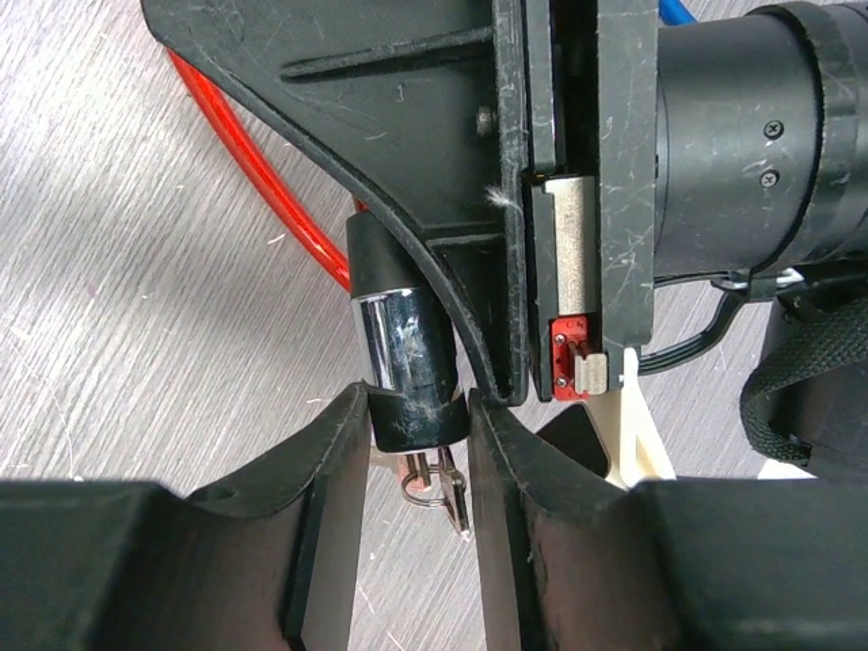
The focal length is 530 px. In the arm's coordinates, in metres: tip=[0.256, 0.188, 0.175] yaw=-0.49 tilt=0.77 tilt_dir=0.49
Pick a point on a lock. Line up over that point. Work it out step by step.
Lock: at (398, 350)
Where the gripper would land: (281, 297)
Offset right in the image ~ -0.012 m (measured in the arm's xy plane; from this camera angle, the point appears right of the landing spot)
Offset up in the image ~ 0.018 m (measured in the arm's xy plane; from this camera angle, the point appears below the landing spot)
Image right, in the arm's axes = (cos(yaw), sin(yaw)) = (cos(-0.49), sin(-0.49)) = (0.882, -0.471)
Image up, in the arm's axes = (-sin(yaw), cos(yaw)) = (0.471, 0.882)
Move = offset right * image right + offset up * image up = -0.012 * (0.882, -0.471) + 0.018 * (0.471, 0.882) = (-0.002, 0.022) m
New position = tip + move = (0.256, 0.188) + (-0.002, 0.022) = (0.254, 0.210) m
Distance to move = sqrt((-0.002)**2 + 0.022**2) = 0.022 m
Already lined up (within 0.02 m)? 0.022 >= 0.02, so no
